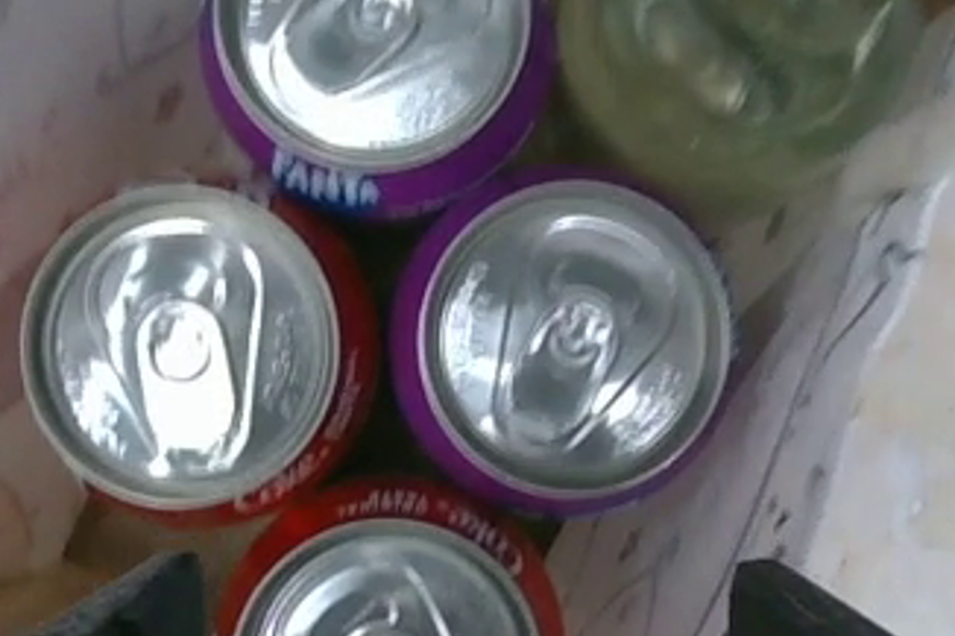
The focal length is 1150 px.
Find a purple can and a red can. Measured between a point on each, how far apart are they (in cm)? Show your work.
Purple can: pixel (563, 323), depth ≈ 19.7 cm
Red can: pixel (197, 338), depth ≈ 19.3 cm
Offset in the image plane ≈ 6.2 cm
Depth offset = 19.7 - 19.3 = 0.4 cm
Total distance = √(offset in the image plane² + depth offset²) = √(6.2² + 0.4²) = 6.2 cm
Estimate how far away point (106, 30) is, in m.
0.209
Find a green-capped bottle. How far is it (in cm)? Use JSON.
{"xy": [739, 10], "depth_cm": 17.3}
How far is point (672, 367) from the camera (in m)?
0.199
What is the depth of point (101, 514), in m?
0.298
